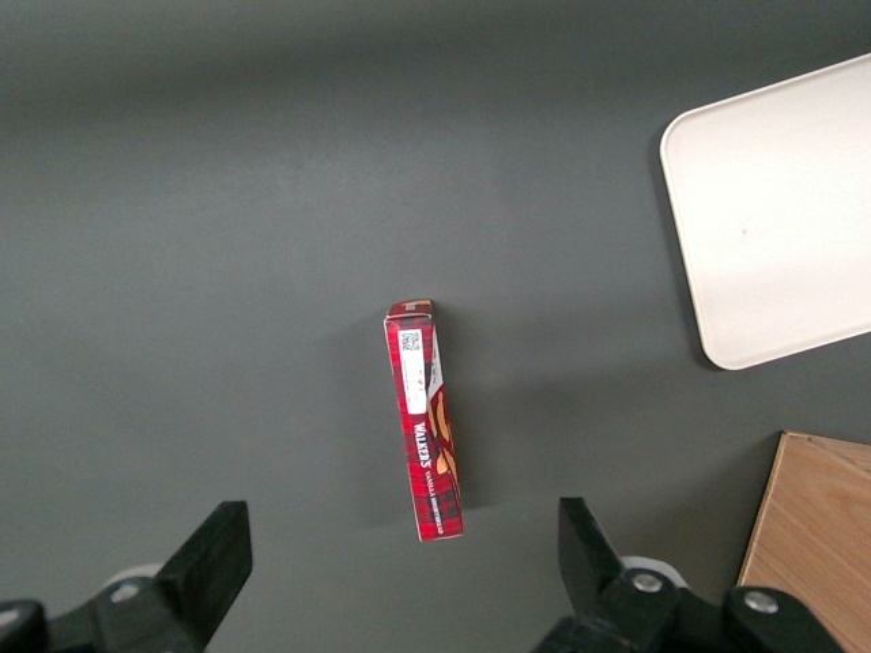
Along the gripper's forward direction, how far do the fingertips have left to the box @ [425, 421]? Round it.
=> Around 11 inches to go.
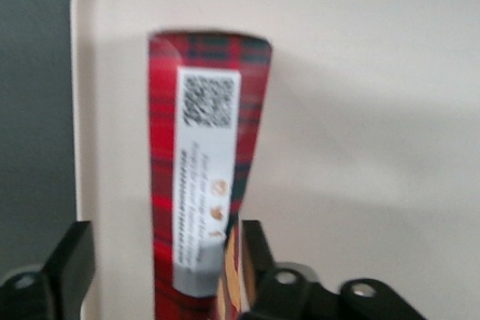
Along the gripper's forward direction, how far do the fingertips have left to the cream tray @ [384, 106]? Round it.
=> Around 3 inches to go.
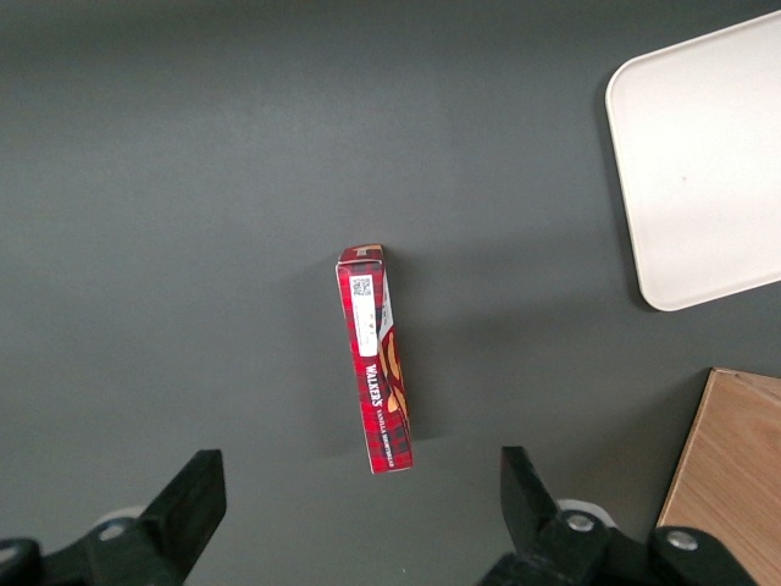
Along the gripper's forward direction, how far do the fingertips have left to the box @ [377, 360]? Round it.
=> Around 11 inches to go.
